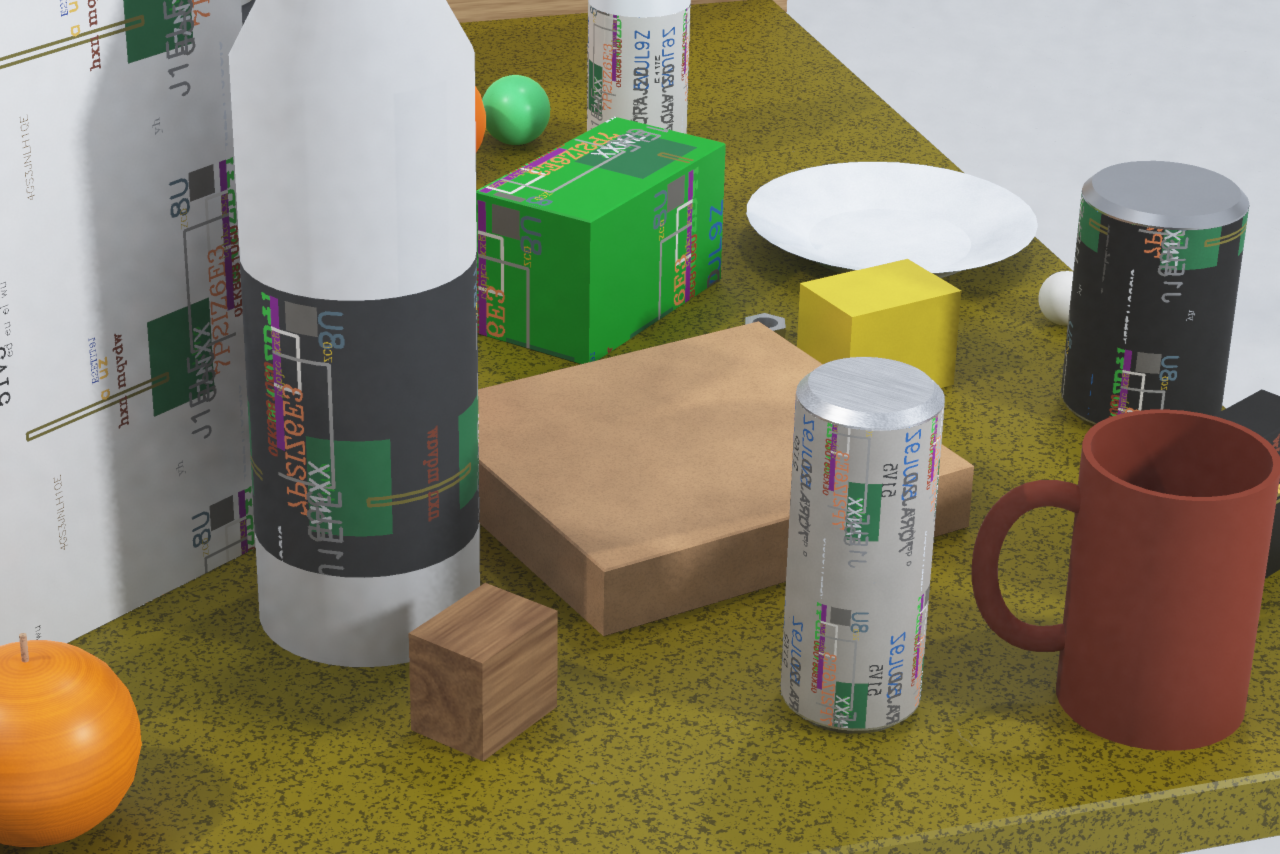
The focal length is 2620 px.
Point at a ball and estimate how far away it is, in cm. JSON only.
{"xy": [516, 110], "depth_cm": 148.1}
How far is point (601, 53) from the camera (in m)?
1.43
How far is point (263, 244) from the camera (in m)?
0.94
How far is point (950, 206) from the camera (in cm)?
141.4
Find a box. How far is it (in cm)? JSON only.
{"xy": [657, 474], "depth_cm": 108.8}
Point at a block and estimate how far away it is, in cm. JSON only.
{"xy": [883, 318], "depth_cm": 119.9}
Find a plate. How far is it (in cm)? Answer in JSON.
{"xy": [891, 217], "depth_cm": 141.1}
